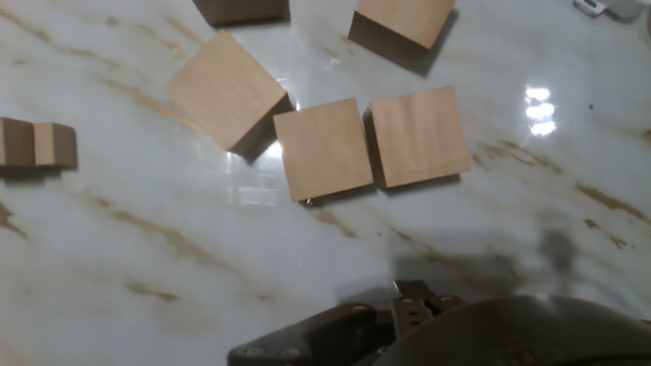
how far away is point (73, 184) from the camera in this shot
35.9 cm
How far is point (570, 286) located from point (73, 184)?
40.3 cm
camera to point (554, 102) distance pls
37.7 cm
From where this photo was taken, how far away is point (413, 133)?
31.4 cm
Give me the depth of point (338, 272).
36.8 cm
What depth would a depth sensor at the camera report for point (358, 206)?
36.9 cm
